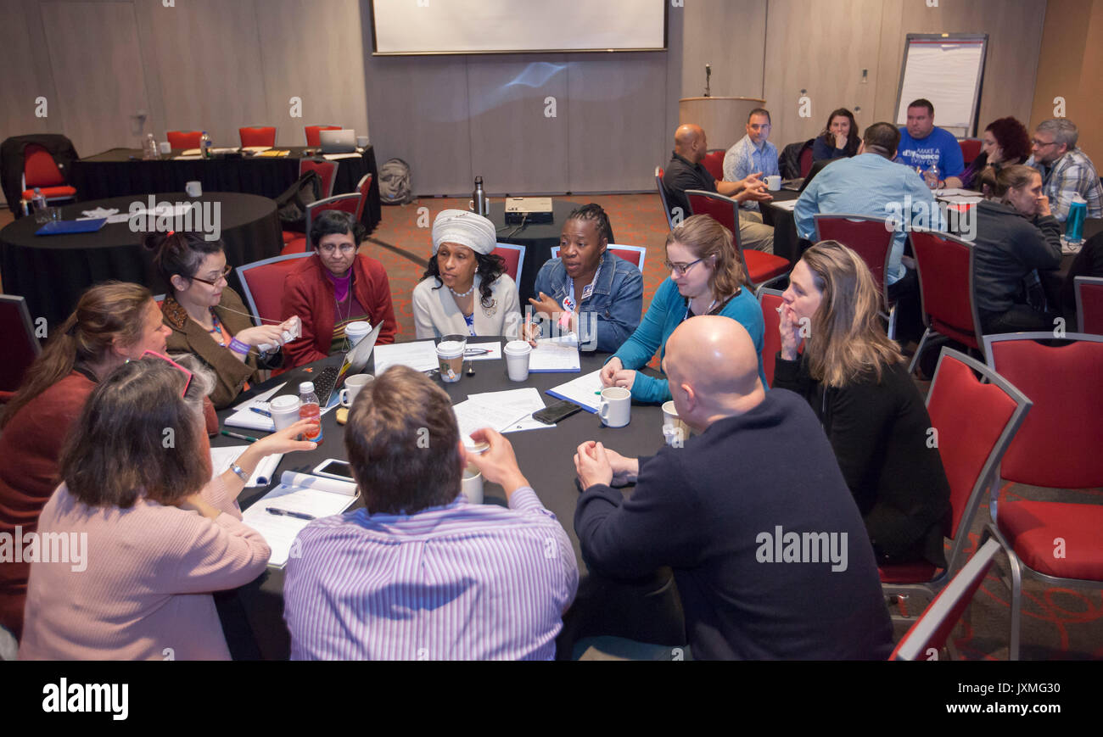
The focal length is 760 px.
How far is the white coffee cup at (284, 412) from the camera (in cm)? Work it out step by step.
Edge pixels: (282, 395), (282, 430)
Physical size across the line of sight ≈ 10.7 cm
Size in pixels = 430 − 395 = 35 px
Depth = focal length × physical size / size in pixels = 760 × 10.7 / 35 = 232.3 cm
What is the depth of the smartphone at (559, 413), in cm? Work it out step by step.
Edge pixels: (532, 416), (581, 409)
Physical size across the line of sight ≈ 15.5 cm
Size in pixels = √((581 − 532)² + (416 − 409)²) = 49 px
Depth = focal length × physical size / size in pixels = 760 × 15.5 / 49 = 240.4 cm
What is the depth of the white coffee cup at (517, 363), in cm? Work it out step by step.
Edge pixels: (517, 340), (517, 382)
Physical size across the line of sight ≈ 14.4 cm
Size in pixels = 382 − 340 = 42 px
Depth = focal length × physical size / size in pixels = 760 × 14.4 / 42 = 260.6 cm
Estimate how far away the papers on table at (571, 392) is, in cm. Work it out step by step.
Edge pixels: (546, 392), (600, 392)
Physical size across the line of sight ≈ 18.2 cm
Size in pixels = 600 − 546 = 54 px
Depth = focal length × physical size / size in pixels = 760 × 18.2 / 54 = 256.1 cm
